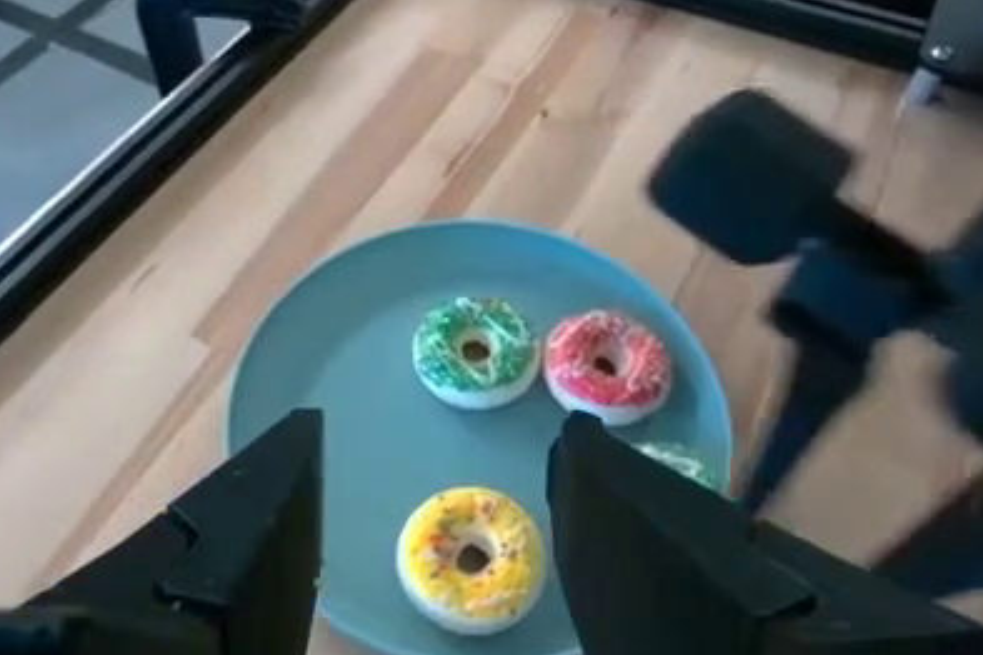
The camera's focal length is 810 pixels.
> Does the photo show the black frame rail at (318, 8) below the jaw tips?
no
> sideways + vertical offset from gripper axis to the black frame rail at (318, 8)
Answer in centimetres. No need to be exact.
left 5 centimetres, up 6 centimetres
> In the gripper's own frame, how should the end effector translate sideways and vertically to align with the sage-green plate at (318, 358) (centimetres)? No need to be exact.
left 3 centimetres, down 8 centimetres
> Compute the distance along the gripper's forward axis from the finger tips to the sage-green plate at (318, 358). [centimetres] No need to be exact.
22 centimetres
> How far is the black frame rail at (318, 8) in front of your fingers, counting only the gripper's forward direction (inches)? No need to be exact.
17 inches
